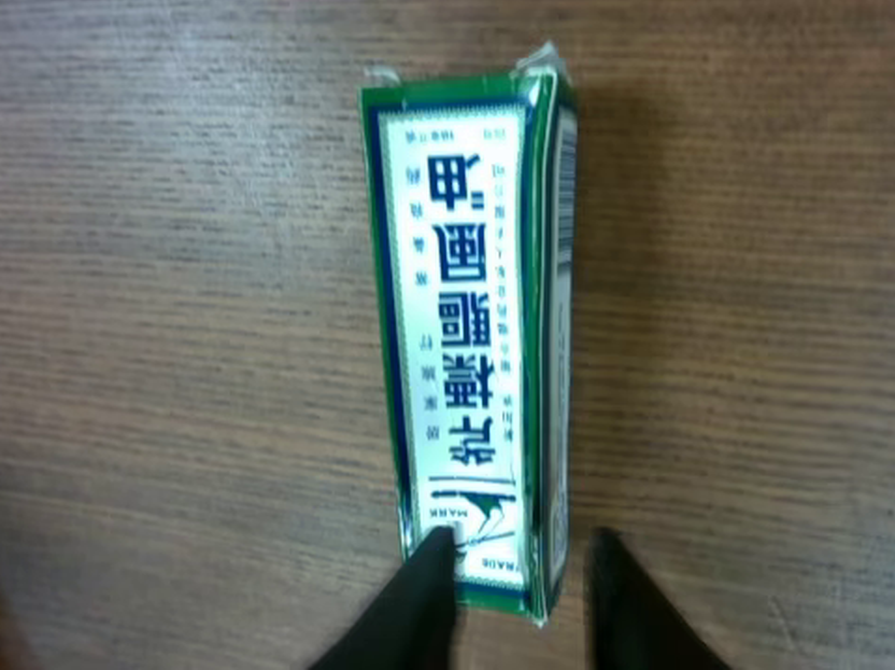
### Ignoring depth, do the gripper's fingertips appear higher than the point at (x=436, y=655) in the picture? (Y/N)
Y

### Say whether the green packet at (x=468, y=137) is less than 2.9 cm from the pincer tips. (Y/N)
N

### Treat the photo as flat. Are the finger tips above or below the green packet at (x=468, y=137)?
below

